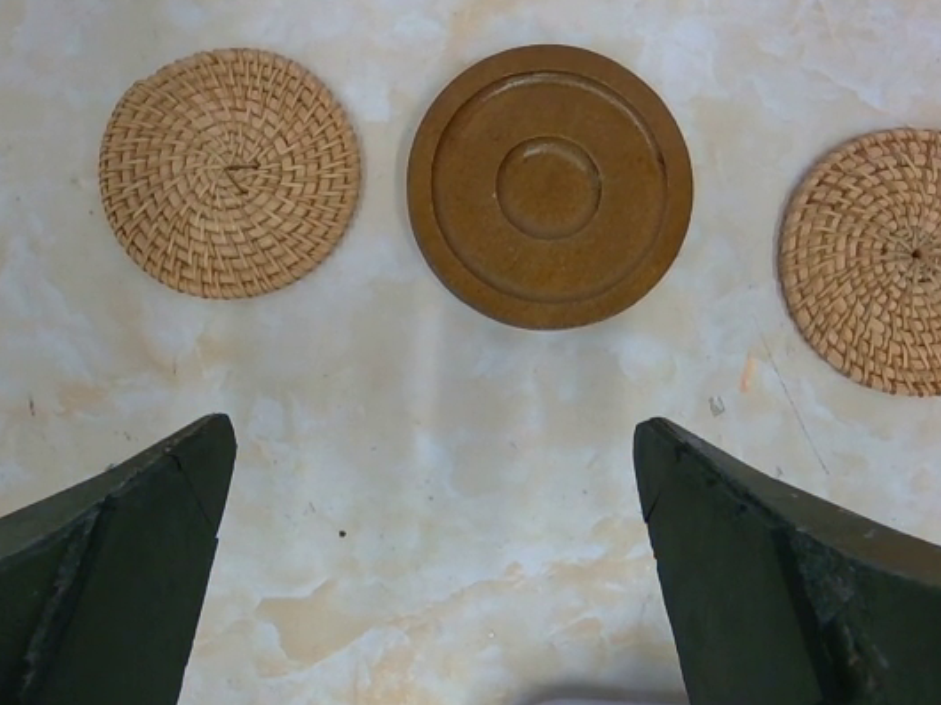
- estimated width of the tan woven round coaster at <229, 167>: 0.099 meters
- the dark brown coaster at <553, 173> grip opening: 0.108 meters
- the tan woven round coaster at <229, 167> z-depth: 0.263 meters
